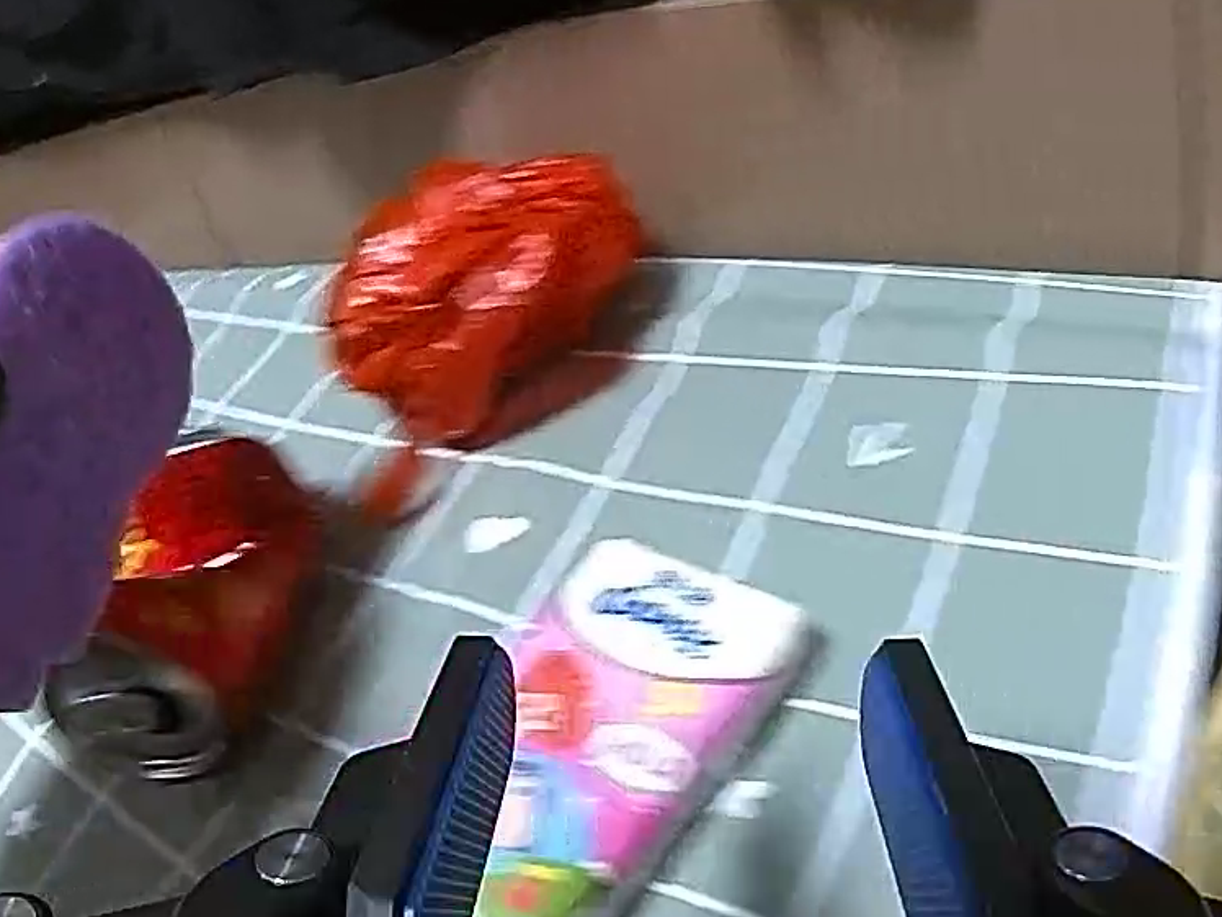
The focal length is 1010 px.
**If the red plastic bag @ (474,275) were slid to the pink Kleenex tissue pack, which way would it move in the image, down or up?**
down

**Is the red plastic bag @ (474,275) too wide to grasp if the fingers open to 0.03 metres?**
yep

